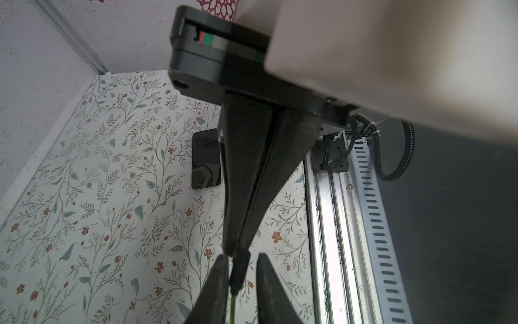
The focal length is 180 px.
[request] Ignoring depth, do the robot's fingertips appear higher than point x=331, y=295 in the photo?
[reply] Yes.
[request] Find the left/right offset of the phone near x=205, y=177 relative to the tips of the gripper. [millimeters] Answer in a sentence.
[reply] To line the gripper up with the phone near x=205, y=177, it needs to move 90 mm to the left.
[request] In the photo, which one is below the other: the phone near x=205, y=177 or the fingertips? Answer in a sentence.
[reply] The fingertips appear below the phone near x=205, y=177 in the photo.
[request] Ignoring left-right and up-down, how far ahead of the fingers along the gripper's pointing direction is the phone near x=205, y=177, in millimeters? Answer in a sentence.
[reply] Along the tool axis, the phone near x=205, y=177 sits beyond the tool tip by 281 mm.
